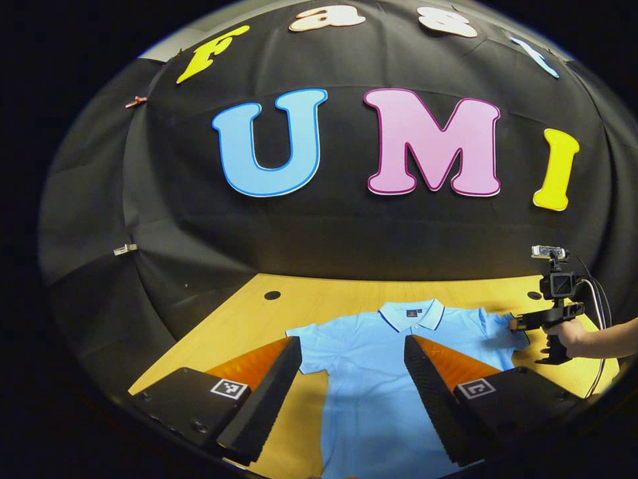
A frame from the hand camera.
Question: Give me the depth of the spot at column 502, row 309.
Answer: Approximately 37.0 centimeters

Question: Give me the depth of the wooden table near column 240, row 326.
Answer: Approximately 47.4 centimeters

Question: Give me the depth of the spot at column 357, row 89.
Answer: Approximately 37.8 centimeters

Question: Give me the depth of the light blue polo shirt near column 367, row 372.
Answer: Approximately 30.7 centimeters

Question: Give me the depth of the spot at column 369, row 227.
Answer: Approximately 53.9 centimeters

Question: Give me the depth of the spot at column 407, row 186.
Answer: Approximately 45.4 centimeters

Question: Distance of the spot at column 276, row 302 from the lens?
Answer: Approximately 57.8 centimeters

